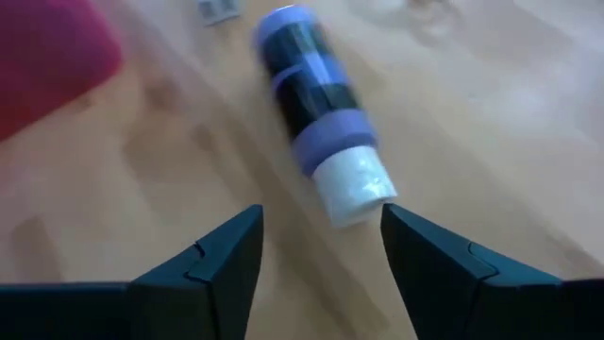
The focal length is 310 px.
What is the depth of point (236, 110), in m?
0.160
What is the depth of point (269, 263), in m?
0.126
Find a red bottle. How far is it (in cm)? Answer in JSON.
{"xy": [59, 50], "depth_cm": 15.2}
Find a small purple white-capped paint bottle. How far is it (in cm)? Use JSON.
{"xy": [332, 133], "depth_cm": 11.1}
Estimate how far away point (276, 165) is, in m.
0.144
